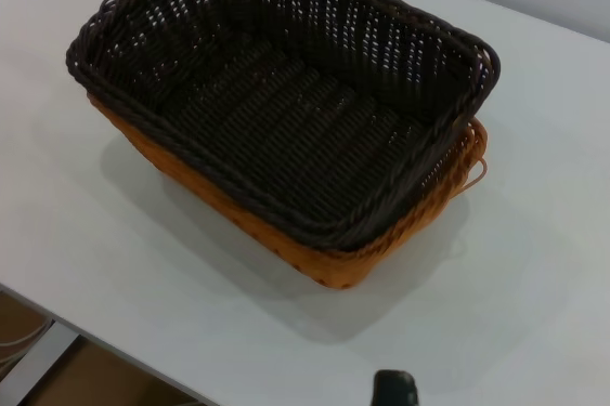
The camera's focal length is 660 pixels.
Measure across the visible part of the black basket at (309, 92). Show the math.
Real span ≈ 30.3 cm
Edge pixels: (104, 2), (449, 169)
Span in the image = √((449 - 104)² + (169 - 2)²) = 383 px
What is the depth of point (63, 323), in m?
0.523
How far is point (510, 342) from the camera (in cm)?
50.7
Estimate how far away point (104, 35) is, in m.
0.520
